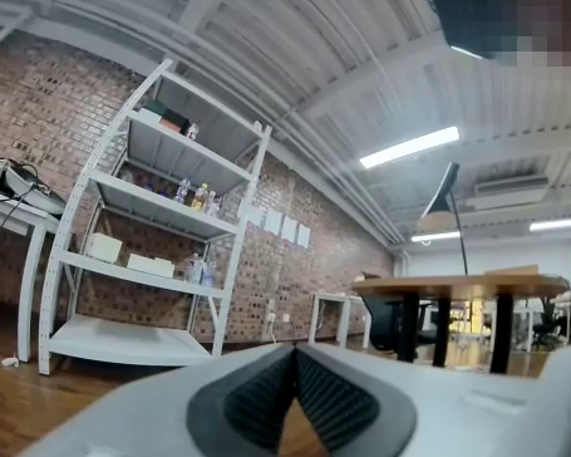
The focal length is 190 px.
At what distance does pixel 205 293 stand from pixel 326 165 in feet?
7.167

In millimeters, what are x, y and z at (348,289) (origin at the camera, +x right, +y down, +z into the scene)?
(1061, 1008, 2983)

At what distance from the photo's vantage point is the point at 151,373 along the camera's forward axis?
2.527 ft

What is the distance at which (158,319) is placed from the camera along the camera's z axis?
118.3 centimetres

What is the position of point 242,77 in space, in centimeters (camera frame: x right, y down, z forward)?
(-44.9, -165.6, 178.1)

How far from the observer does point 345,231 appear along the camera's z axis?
124.32 inches

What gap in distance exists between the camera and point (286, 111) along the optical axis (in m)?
1.845

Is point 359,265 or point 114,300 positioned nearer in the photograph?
point 114,300

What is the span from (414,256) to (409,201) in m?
1.776

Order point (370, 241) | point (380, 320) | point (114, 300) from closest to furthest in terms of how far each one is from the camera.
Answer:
point (114, 300)
point (380, 320)
point (370, 241)

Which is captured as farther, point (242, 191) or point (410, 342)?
point (242, 191)

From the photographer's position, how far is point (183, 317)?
1.316m

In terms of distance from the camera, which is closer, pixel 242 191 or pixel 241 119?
pixel 241 119

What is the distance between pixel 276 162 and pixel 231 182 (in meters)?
1.042

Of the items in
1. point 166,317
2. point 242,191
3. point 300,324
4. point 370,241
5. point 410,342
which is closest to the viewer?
point 410,342

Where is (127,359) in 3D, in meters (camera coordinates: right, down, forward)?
(-0.762, 0.605, 0.612)

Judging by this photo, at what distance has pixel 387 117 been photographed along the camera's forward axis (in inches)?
81.37

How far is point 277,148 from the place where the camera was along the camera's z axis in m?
2.366

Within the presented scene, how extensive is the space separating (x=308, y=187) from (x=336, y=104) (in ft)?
3.712

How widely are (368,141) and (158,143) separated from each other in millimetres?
2511

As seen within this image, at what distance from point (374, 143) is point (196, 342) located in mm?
3073

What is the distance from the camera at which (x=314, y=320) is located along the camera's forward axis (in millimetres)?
2230

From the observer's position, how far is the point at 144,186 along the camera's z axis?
4.295 ft
